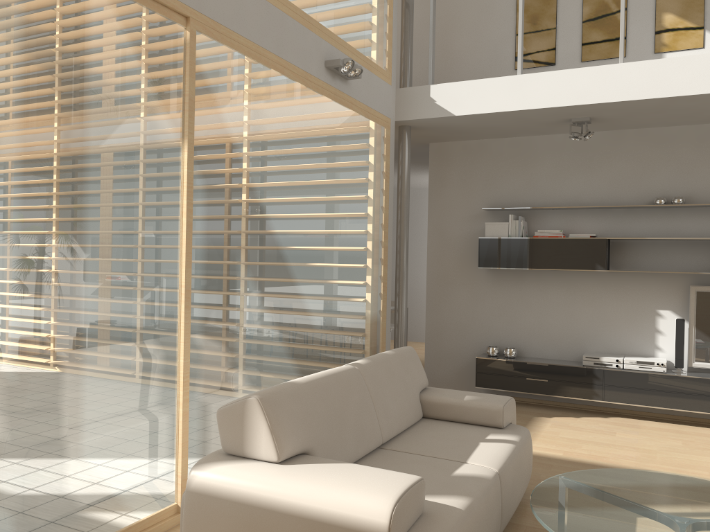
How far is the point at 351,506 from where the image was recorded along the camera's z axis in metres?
2.16

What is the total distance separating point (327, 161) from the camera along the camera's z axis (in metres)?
4.56

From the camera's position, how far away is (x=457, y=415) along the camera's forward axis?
3714 millimetres

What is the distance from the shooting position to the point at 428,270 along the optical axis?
6.70 meters

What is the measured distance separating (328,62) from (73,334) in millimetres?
2747

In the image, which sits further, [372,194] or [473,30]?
[473,30]

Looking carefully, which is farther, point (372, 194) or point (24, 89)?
point (372, 194)

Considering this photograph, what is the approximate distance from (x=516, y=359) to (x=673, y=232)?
6.12 ft

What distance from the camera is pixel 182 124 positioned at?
10.5 feet

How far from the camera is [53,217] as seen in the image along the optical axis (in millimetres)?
2538

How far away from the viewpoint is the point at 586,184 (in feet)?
19.6

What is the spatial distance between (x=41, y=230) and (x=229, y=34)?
1.64m

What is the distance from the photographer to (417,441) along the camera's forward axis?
333 centimetres

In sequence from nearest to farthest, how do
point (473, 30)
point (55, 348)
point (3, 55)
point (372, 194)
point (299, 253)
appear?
1. point (3, 55)
2. point (55, 348)
3. point (299, 253)
4. point (372, 194)
5. point (473, 30)

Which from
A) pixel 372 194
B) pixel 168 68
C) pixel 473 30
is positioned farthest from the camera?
pixel 473 30

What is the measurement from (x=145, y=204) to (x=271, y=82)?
134 cm

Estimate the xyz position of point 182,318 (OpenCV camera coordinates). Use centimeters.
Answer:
(-91, 28, 322)

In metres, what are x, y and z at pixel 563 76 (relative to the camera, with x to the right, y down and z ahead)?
(1.71, -1.55, 5.03)

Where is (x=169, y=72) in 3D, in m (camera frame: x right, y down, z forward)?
(-0.94, -0.98, 3.11)

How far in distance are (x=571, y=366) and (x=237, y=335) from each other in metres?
3.50

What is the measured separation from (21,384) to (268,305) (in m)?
1.69

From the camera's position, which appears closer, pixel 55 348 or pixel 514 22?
pixel 55 348

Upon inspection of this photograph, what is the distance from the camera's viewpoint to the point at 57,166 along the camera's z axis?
2546 mm
